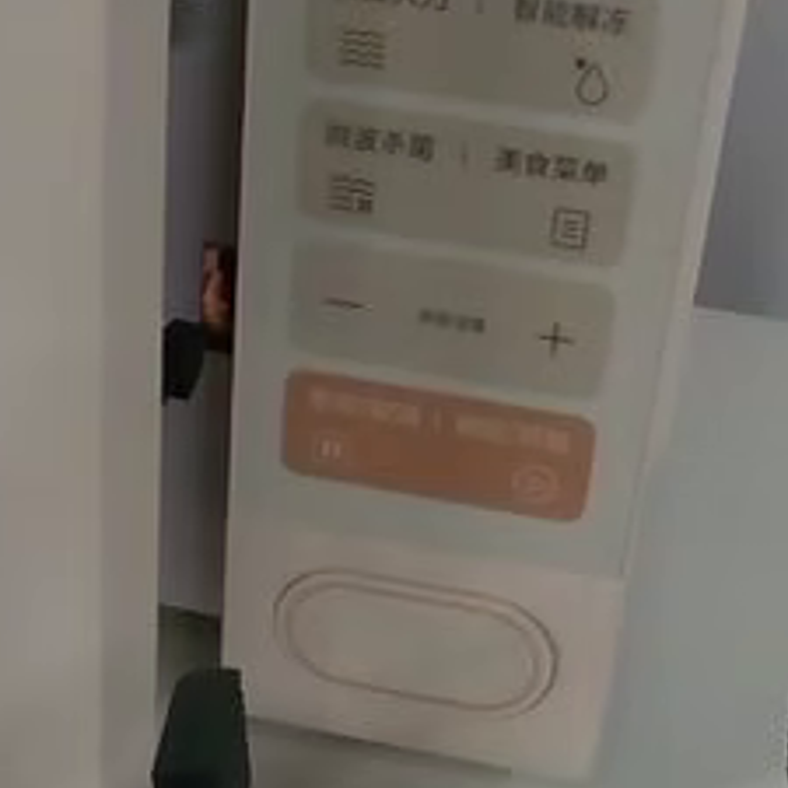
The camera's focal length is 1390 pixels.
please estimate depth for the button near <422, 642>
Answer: 0.28 m.
